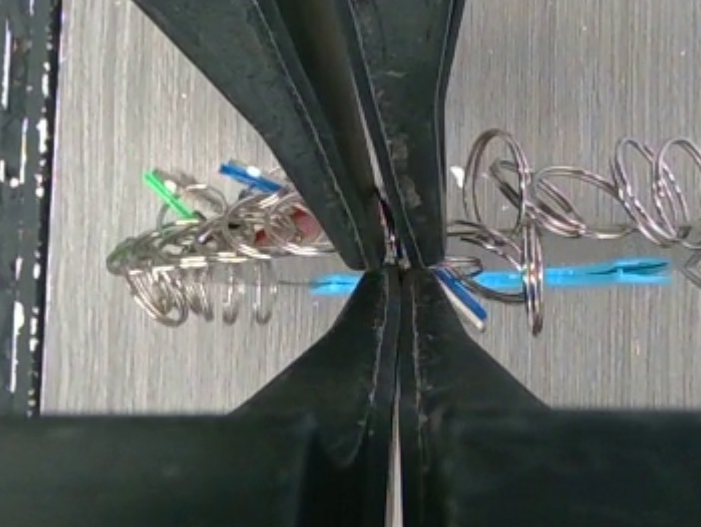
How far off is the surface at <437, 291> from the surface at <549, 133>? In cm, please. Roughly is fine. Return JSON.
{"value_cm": 27}
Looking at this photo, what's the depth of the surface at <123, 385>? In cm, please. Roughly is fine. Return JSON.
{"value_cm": 38}
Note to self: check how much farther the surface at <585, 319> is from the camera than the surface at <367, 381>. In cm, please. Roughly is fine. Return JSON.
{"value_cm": 30}
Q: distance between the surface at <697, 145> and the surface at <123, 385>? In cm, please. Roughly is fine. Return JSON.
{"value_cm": 30}
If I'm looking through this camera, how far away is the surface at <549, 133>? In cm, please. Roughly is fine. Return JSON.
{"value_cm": 38}
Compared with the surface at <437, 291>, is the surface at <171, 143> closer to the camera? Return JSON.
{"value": false}
